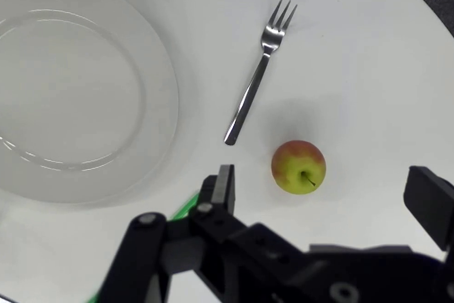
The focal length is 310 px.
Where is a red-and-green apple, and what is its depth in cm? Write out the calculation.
Position in the image: (298, 167)
Opposite edges: (271, 167), (326, 167)
Size in pixels = 326 − 271 = 55 px
Physical size ≈ 6.6 cm
Distance from the camera = focal length × physical size ÷ size in pixels = 310 × 6.6 ÷ 55 = 37.2 cm
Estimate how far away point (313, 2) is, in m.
0.374
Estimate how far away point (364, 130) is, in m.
0.436
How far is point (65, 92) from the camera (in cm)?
35.3
